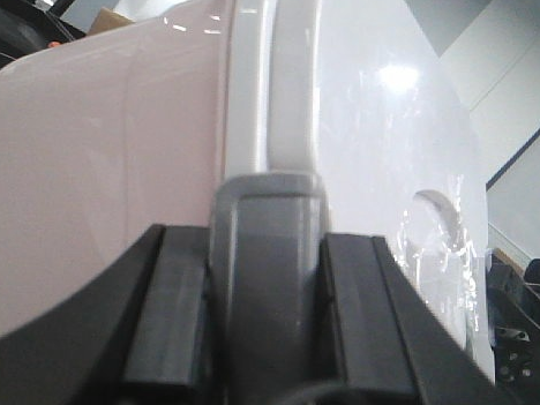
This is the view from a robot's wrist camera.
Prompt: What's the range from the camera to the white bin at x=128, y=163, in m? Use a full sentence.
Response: The estimated depth of the white bin at x=128, y=163 from the camera is 0.164 m.

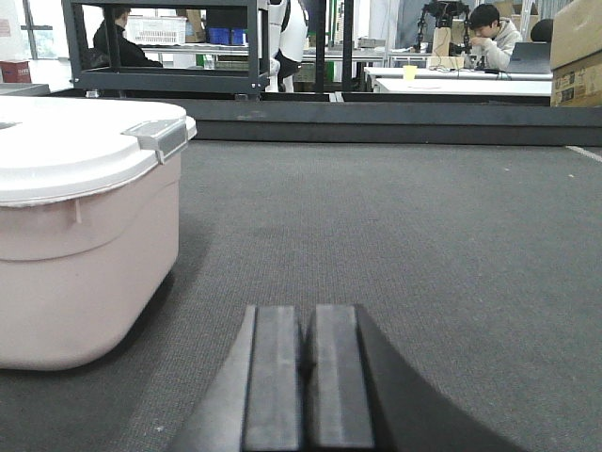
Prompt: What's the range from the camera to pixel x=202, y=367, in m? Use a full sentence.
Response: The estimated depth of pixel x=202, y=367 from the camera is 0.321 m.

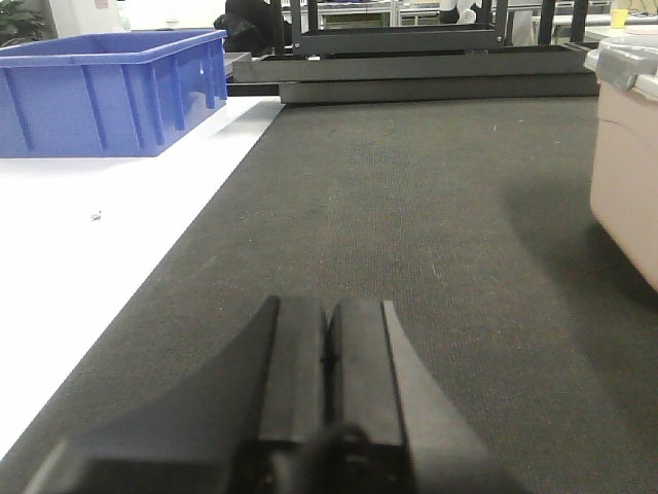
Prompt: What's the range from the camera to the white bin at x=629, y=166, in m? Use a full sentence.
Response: The estimated depth of the white bin at x=629, y=166 from the camera is 0.373 m.

